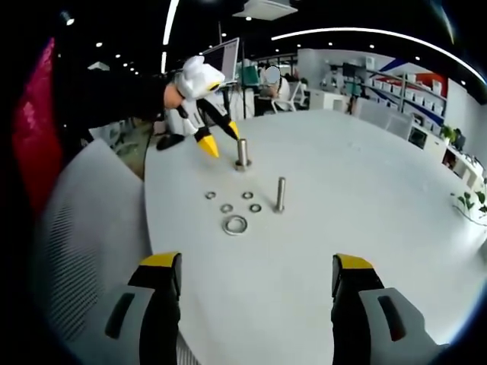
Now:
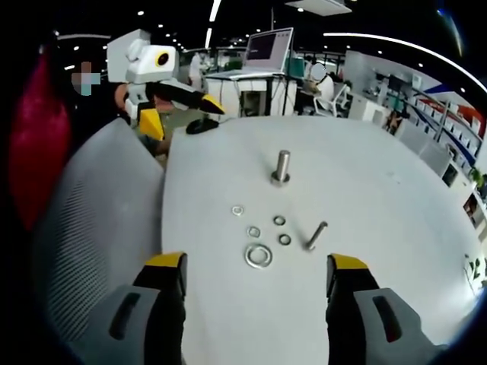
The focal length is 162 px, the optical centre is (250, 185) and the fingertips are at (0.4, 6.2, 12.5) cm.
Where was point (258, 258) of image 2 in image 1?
[235, 227]
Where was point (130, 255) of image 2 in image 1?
[120, 256]
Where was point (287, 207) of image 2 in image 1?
[253, 184]
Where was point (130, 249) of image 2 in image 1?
[119, 250]
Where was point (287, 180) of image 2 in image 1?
[249, 164]
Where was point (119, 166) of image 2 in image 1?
[105, 179]
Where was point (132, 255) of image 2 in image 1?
[122, 255]
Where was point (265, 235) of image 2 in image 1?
[237, 208]
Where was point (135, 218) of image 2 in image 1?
[121, 226]
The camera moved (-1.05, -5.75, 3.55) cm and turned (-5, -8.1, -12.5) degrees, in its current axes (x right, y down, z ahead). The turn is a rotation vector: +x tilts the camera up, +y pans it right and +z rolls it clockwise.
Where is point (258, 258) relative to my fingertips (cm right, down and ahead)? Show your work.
Match in image 1: (235, 227)
Lens distortion: too large to triangulate
Estimated depth ≈ 19.3 cm
Right of the camera ≈ 1.0 cm
Down from the camera ≈ 9.4 cm
Offset = (right, down, depth) − fingertips = (1.0, 9.4, 19.3) − (0.4, 6.2, 12.5) = (0.6, 3.2, 6.8) cm
If I closed now, would that point be between the fingertips? no
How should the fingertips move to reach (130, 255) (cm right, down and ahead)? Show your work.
Match in image 1: (120, 256)
Lens distortion: too large to triangulate
Estimated depth ≈ 16.7 cm
Right of the camera ≈ -17.2 cm
Down from the camera ≈ 10.1 cm
Offset = (right, down, depth) − fingertips = (-17.2, 10.1, 16.7) − (0.4, 6.2, 12.5) = (-17.6, 3.9, 4.2) cm
If I closed now, would that point be between the fingertips? no
